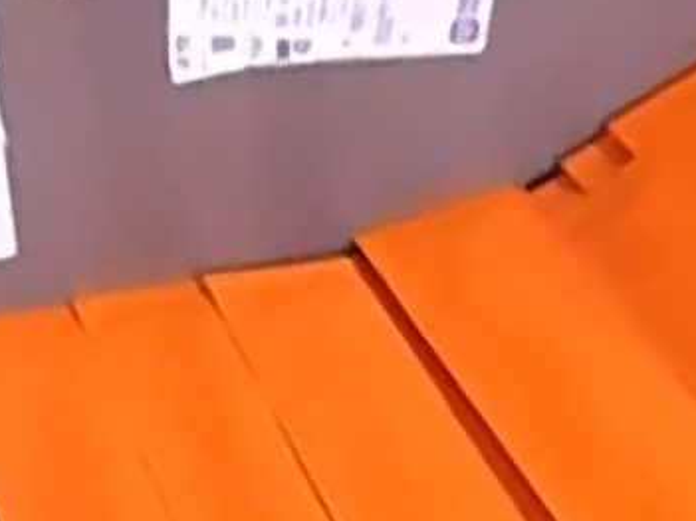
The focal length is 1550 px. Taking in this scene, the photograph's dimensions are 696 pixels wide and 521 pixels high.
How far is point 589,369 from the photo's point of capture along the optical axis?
63.5cm

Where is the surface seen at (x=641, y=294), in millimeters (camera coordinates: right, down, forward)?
(125, 14, 655)

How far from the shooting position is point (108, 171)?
24.32 inches

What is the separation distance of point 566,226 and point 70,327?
22.0 centimetres

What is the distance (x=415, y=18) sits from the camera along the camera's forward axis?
2.044 feet

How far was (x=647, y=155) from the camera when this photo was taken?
0.694 meters

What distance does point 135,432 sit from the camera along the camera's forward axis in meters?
0.588

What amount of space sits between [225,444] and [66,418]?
61 millimetres

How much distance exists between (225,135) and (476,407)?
150mm

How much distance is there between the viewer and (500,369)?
25.10 inches

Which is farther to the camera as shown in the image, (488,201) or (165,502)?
(488,201)

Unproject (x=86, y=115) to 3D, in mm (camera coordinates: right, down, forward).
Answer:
(-99, -55, 599)

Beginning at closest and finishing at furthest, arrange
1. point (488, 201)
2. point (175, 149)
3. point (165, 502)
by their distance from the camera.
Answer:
point (165, 502) → point (175, 149) → point (488, 201)

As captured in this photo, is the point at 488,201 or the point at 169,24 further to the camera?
the point at 488,201

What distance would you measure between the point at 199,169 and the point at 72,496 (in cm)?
14.8

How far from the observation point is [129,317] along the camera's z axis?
25.01 inches

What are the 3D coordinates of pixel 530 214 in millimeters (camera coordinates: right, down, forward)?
(81, -20, 691)

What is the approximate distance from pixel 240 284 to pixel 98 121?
10.3cm

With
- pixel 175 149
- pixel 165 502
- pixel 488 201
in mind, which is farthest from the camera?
pixel 488 201

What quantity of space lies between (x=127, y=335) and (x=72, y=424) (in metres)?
0.052

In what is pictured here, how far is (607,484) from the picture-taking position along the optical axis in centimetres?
60.1

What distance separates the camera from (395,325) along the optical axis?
652 mm
